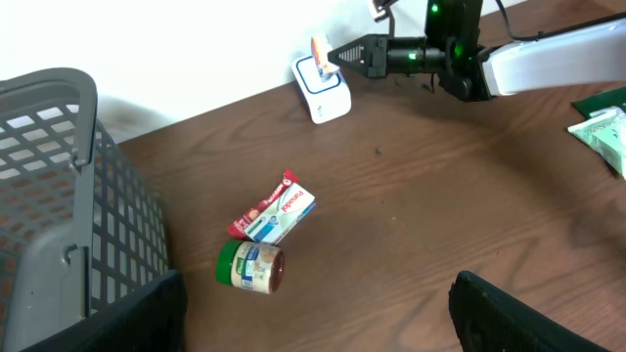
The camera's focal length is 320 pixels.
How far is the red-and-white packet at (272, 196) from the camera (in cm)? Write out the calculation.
True span ≈ 15.5 cm
Edges: (231, 236), (295, 175)
Span in the image = √((295 − 231)² + (236 − 175)²) = 88 px
Distance = focal length × true span ÷ span in the image = 320 × 15.5 ÷ 88 = 56.4 cm
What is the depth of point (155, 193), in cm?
60.9
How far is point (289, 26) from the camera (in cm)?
64.1
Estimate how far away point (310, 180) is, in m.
0.59
